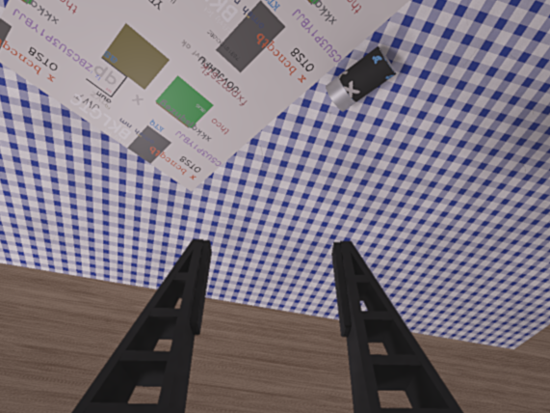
The estimated distance from the point at (349, 123) to the battery at (360, 79) is 6.0 cm.
The estimated distance from the point at (527, 94) to the point at (226, 60) is 25.7 cm.
The estimated distance from the point at (118, 133) to the point at (318, 355) is 234.0 cm.
The estimated distance from the point at (128, 240) to the point at (122, 119) is 16.9 cm.
Out of the point at (527, 94) and the point at (318, 355), the one further from the camera is the point at (318, 355).
Of the point at (128, 240) and the point at (122, 119), the one with the larger depth is the point at (128, 240).
As far as I can tell, the battery at (360, 79) is 31.2 cm from the camera.
The estimated depth of the point at (118, 133) from the camera is 37.5 cm.
